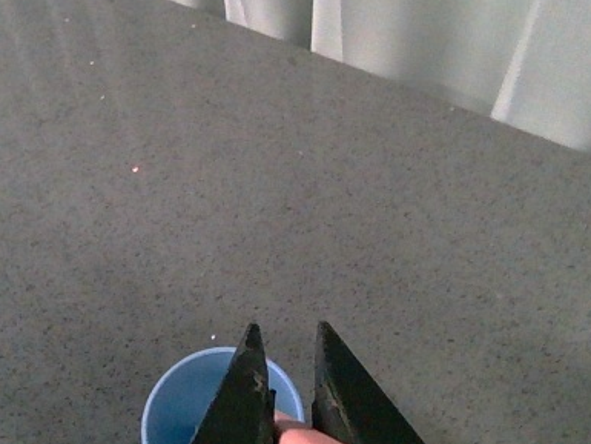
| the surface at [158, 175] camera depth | 54.0 cm |
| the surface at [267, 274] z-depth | 47.1 cm |
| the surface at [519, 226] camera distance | 49.6 cm |
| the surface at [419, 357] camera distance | 42.3 cm |
